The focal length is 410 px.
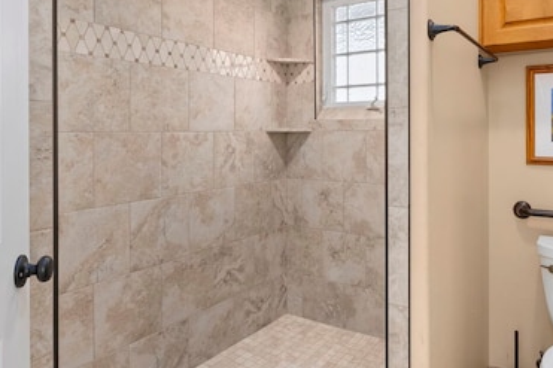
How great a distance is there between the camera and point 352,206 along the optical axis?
270 centimetres

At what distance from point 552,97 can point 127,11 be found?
2.04 metres

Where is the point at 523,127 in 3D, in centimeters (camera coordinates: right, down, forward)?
(114, -26, 171)

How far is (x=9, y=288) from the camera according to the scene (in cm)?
90

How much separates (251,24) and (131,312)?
1.78 metres

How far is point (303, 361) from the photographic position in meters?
2.51

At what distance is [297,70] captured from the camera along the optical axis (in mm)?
2904

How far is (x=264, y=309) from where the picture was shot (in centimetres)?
295

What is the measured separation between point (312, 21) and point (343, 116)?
2.37ft

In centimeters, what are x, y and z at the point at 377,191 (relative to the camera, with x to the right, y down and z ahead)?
(66, 4, 257)

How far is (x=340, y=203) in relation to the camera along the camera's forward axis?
2750 millimetres

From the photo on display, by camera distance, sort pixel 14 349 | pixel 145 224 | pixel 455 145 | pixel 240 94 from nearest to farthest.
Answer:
pixel 14 349
pixel 455 145
pixel 145 224
pixel 240 94

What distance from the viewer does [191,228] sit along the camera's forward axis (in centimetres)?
245

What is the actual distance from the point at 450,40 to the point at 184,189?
1624 millimetres

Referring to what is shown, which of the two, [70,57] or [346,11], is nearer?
[70,57]

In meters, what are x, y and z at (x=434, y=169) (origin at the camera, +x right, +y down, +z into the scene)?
(0.50, -0.05, 1.22)

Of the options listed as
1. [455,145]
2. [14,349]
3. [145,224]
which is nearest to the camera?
[14,349]

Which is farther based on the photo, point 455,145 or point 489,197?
point 489,197

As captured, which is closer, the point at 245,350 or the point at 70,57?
the point at 70,57

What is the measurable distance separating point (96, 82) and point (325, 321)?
2.03m

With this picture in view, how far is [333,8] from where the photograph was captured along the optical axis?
277cm

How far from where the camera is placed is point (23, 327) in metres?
0.96

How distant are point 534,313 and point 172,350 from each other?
6.03 ft
